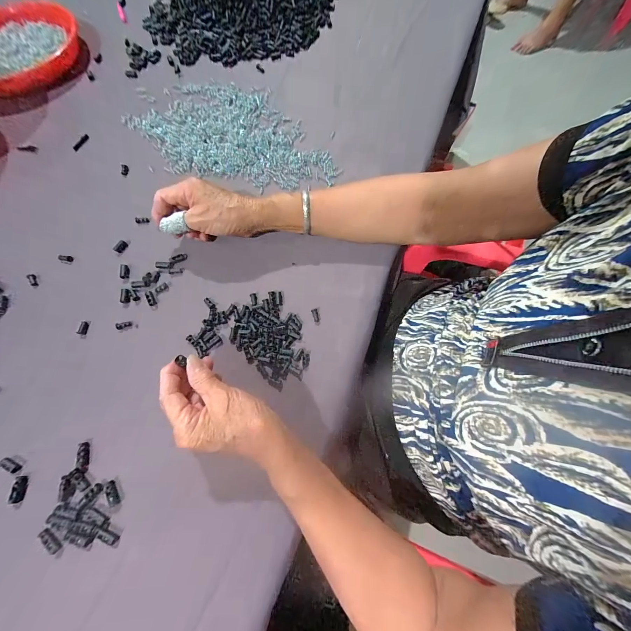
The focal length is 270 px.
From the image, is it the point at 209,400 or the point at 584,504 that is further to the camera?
the point at 209,400

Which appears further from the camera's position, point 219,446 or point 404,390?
point 404,390

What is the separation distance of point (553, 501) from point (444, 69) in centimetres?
108.1

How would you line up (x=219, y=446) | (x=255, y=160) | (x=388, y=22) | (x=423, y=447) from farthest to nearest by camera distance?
(x=388, y=22), (x=255, y=160), (x=423, y=447), (x=219, y=446)

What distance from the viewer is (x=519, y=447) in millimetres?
186

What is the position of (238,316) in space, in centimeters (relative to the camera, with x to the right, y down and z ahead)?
(-9.8, 0.2, 33.7)

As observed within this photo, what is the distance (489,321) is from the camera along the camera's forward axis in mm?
255

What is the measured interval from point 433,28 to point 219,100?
0.600 m

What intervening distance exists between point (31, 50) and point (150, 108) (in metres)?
0.275

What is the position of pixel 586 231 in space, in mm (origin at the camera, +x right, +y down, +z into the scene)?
(208, -64, 204)

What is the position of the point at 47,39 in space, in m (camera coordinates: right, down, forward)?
(-0.503, -0.518, 0.499)

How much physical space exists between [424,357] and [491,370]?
0.086 m

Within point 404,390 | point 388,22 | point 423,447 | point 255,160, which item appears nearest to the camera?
point 423,447

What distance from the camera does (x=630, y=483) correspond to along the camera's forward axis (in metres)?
0.135

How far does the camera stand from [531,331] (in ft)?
0.693

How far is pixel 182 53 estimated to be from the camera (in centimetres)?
50.9

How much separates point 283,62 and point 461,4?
19.81 inches

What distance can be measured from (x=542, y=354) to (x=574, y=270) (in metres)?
0.067

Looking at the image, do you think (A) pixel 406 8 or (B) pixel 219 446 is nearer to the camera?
(B) pixel 219 446

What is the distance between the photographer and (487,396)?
0.219 m

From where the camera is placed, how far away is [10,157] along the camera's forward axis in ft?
1.408

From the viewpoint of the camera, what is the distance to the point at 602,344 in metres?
0.165

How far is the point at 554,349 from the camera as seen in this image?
0.621 ft
